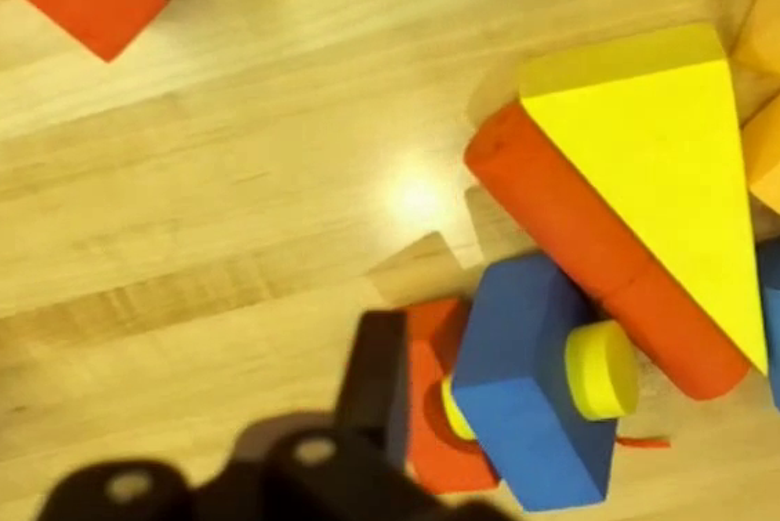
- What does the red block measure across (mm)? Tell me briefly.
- Side to side, the width of the red block is about 31 mm.
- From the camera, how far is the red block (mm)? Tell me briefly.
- The red block sits 397 mm from the camera.
